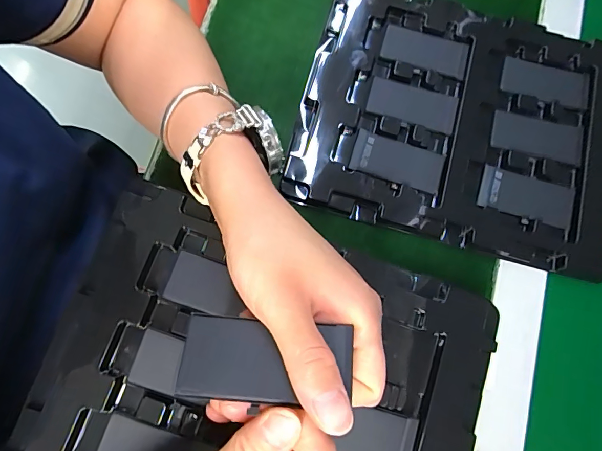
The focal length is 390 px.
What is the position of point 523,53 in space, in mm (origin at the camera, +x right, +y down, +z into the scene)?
(202, -156, 357)

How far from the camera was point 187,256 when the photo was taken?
0.900 ft

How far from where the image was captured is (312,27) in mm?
361

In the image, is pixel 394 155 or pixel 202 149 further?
pixel 394 155

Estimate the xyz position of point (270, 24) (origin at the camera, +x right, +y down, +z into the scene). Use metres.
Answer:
(-0.029, -0.186, 0.363)

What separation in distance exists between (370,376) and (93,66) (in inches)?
12.43

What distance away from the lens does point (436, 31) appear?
358 millimetres

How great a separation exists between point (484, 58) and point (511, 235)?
16.2cm

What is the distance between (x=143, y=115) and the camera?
0.295 m

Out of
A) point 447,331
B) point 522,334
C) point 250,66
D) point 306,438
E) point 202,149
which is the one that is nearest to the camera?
point 306,438

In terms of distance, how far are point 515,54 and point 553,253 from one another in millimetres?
183

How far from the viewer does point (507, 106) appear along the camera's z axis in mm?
347

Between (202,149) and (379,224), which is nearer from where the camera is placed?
(202,149)

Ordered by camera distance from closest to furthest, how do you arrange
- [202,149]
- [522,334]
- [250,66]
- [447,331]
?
1. [202,149]
2. [447,331]
3. [522,334]
4. [250,66]

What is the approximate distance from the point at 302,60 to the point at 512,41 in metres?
0.190

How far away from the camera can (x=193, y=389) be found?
0.569ft

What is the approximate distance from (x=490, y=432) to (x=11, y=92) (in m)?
0.382

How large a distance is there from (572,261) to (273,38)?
31.6 centimetres

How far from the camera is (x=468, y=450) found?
0.814ft

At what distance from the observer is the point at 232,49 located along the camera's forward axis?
0.360m

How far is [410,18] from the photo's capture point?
359 millimetres

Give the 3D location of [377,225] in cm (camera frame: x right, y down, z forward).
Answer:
(6.3, 0.0, 32.5)

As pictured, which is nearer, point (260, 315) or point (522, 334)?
point (260, 315)
